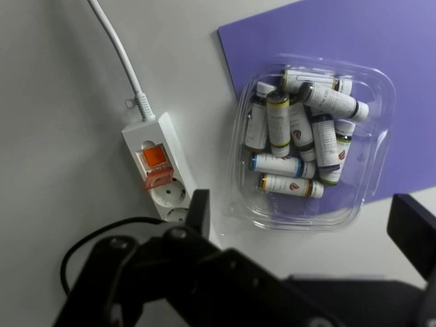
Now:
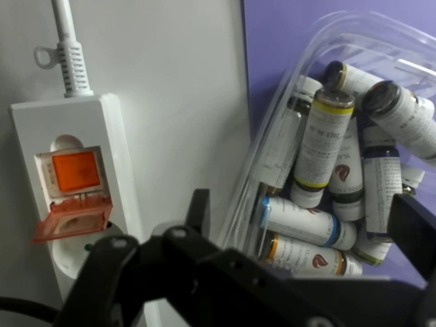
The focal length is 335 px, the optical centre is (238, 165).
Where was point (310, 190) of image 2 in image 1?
[278, 147]
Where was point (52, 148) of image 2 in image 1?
[142, 147]
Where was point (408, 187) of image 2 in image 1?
[345, 136]
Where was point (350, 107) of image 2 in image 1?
[286, 101]
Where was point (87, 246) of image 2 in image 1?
[167, 191]
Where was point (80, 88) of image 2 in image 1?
[149, 115]
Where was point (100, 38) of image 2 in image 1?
[152, 84]
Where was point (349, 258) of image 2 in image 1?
[314, 183]
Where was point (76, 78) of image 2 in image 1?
[146, 111]
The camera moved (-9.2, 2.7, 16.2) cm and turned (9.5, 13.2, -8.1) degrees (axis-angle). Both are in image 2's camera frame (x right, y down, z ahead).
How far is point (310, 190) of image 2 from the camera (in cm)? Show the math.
In image 1: (278, 147)
Lens distortion: small
Corrected for the turn = (278, 147) rotated by (-9.5, -13.2, 8.1) degrees = (199, 203)
Parallax in x = 199 - 310 = -111 px
Pixels from centre = 199 - 238 = -39 px
Depth = (focal length * move right - pixels from centre * move ahead) / parallax = (335 * (-9.2) - (-39) * 16.2) / (-111) = (-3082 - (-631.8)) / (-111) = -2450.2 / (-111) = 22.1 cm
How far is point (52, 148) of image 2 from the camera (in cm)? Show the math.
In image 1: (142, 147)
Lens distortion: small
Corrected for the turn = (142, 147) rotated by (-9.5, -13.2, 8.1) degrees = (51, 183)
Parallax in y = 183 - 148 = 35 px
Pixels from centre = 183 - 165 = 18 px
Depth = (focal length * move down - pixels from centre * move ahead) / parallax = (335 * 2.7 - 18 * 16.2) / 35 = (904.5 - 291.6) / 35 = 612.9 / 35 = 17.5 cm
